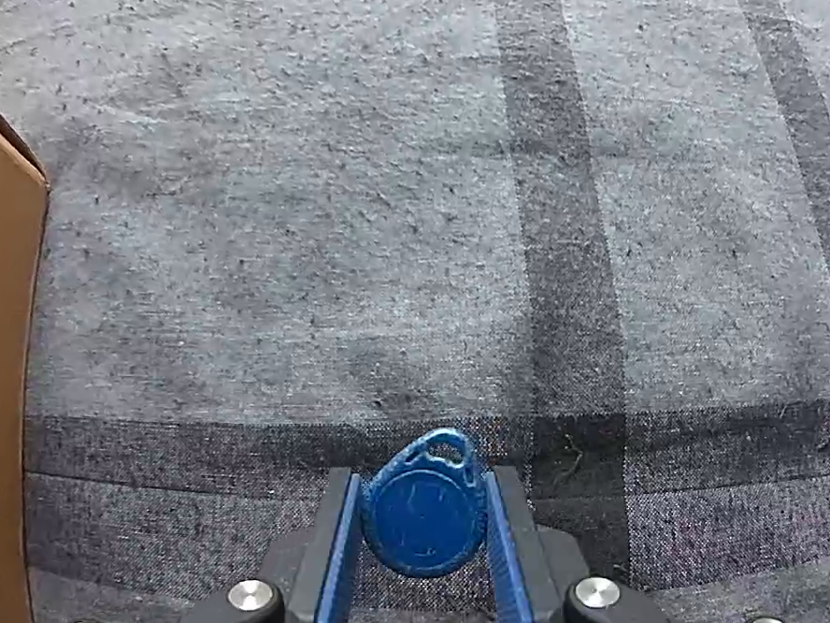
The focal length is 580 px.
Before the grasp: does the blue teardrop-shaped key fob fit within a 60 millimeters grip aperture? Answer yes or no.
Yes
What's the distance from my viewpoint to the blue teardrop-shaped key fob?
116 millimeters
